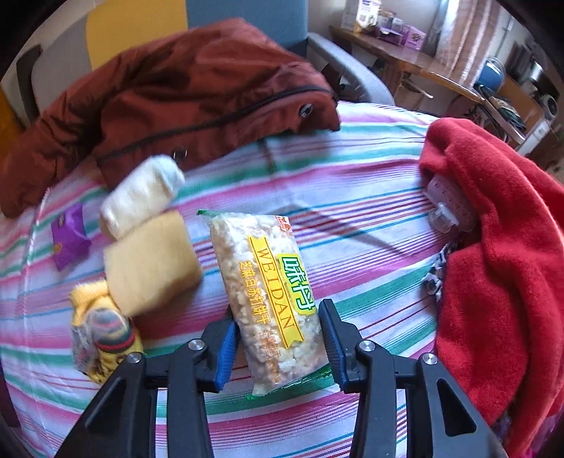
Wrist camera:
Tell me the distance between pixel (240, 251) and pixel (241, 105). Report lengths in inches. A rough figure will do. 6in.
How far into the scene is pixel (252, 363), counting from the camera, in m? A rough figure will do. 0.09m.
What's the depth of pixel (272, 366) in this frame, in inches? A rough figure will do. 3in.
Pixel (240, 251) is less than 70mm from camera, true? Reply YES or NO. NO.
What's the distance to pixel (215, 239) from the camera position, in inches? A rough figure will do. 4in.
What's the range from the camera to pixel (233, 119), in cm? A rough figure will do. 18cm.
